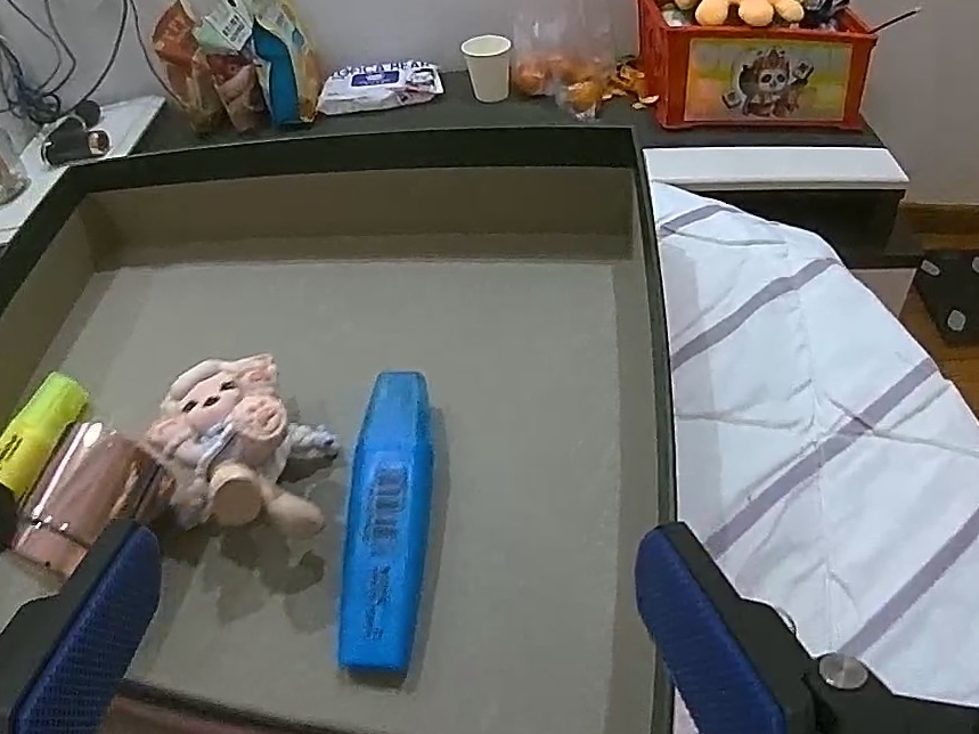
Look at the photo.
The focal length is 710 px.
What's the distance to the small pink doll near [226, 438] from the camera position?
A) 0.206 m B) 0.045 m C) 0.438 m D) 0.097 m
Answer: A
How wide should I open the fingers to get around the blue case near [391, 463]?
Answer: 0.025 m.
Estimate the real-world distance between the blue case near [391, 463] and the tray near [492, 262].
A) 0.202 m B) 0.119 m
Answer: B
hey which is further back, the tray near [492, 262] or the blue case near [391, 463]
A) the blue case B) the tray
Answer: B
